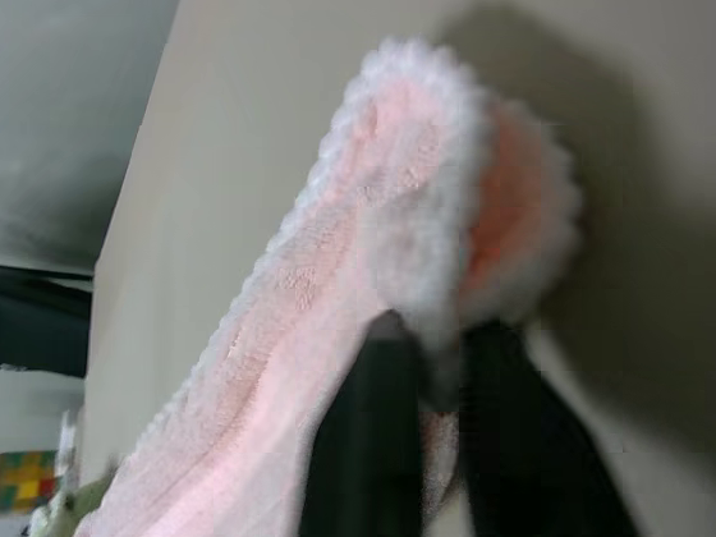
(1) Looking at this photo, what's the depth of the surface at (345, 211)? In mm, please. A rough figure will do. Answer in a sentence.
Solution: The photo places the surface at (345, 211) at a depth of 140mm.
(2) Which of the surface at (232, 435) or the surface at (317, 186) is the shorter distance from the camera? Answer in a sentence.
Solution: Depth-wise, of the surface at (232, 435) and the surface at (317, 186), the nearer is the surface at (317, 186).
(3) Which lies at the greater depth: the surface at (434, 102) or the surface at (270, 396)? Answer in a sentence.
Solution: Of the surface at (434, 102) and the surface at (270, 396), the more distant from the viewpoint is the surface at (270, 396).
(4) Say the depth of the surface at (467, 171). In mm, please. A rough figure will do. Answer in a sentence.
Solution: The depth of the surface at (467, 171) is 82mm.
(5) Estimate how far from the lens the surface at (252, 333) is. In mm, please. A rough figure will do. Answer in a sentence.
Solution: The surface at (252, 333) has a depth from the camera of 171mm.
